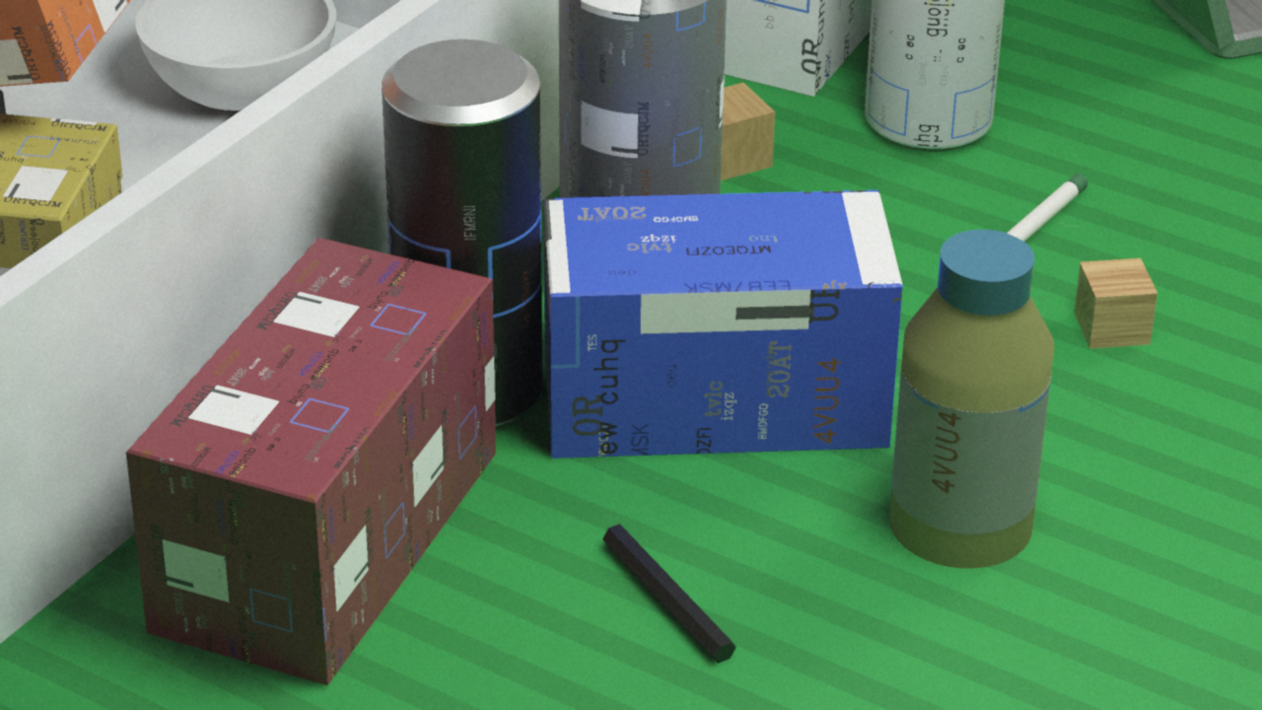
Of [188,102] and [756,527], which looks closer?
[756,527]

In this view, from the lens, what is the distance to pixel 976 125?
1175 millimetres

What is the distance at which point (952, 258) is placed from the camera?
3.009 feet

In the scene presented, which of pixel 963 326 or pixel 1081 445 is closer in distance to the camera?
pixel 963 326

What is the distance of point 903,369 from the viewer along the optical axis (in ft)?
3.09

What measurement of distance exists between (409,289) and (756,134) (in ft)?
0.79

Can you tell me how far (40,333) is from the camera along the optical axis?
0.89m

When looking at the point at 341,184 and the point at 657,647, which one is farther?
the point at 341,184

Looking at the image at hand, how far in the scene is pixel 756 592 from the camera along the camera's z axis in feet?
3.12

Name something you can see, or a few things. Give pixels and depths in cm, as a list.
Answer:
- can (472, 189): 95.8 cm

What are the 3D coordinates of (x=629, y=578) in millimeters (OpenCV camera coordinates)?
(0, 74, 958)

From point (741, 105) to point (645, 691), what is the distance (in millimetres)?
323

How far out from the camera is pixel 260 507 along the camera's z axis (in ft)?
2.88

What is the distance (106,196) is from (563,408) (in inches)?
7.24

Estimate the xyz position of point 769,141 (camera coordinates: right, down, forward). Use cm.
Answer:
(5.6, -8.6, 116.1)

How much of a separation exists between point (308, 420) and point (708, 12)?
220 millimetres

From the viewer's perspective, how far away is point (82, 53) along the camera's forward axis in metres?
1.01

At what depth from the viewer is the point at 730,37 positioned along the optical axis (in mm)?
1216
